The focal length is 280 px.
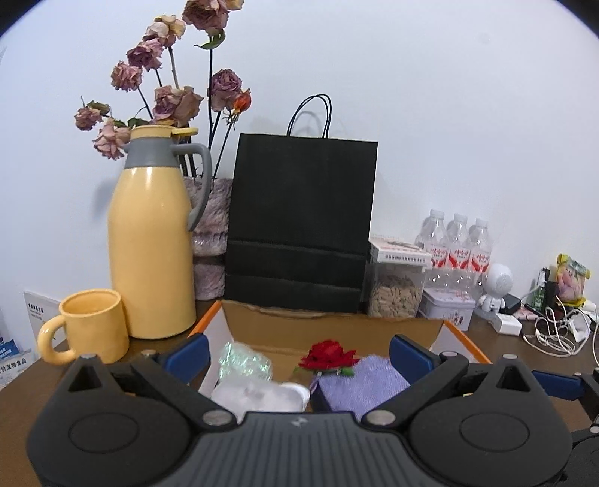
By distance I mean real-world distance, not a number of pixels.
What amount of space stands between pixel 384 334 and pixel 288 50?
2.024ft

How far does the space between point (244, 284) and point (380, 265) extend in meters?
0.251

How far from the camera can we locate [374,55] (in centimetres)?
47.6

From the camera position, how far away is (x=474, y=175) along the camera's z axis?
534 mm

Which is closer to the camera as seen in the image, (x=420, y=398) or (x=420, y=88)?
(x=420, y=398)

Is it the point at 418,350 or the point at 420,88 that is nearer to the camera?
the point at 418,350

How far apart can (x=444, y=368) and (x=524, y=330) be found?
62.6 cm

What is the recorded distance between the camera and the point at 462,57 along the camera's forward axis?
17.76 inches

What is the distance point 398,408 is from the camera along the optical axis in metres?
0.063

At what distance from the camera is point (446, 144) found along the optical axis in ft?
1.713

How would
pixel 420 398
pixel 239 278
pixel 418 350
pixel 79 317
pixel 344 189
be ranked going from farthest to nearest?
pixel 239 278 > pixel 344 189 > pixel 79 317 > pixel 418 350 > pixel 420 398

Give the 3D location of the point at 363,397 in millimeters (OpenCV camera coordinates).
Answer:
(63, 128, 256)

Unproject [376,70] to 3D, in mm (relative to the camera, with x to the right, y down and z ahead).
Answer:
(169, -446, 488)

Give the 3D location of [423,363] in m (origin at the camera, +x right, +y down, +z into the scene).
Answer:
(0.050, 0.038, 0.102)

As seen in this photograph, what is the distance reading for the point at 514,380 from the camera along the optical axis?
0.232ft

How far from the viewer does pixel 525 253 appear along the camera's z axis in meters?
0.568

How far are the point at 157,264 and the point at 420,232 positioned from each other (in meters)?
0.524

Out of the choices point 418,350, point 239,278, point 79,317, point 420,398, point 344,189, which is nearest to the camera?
point 420,398

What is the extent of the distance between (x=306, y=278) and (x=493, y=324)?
0.436 meters

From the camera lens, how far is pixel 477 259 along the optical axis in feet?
1.746

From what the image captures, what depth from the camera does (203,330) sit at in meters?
0.292

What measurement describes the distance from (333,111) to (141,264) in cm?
47.8

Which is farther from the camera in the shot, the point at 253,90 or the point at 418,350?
the point at 253,90
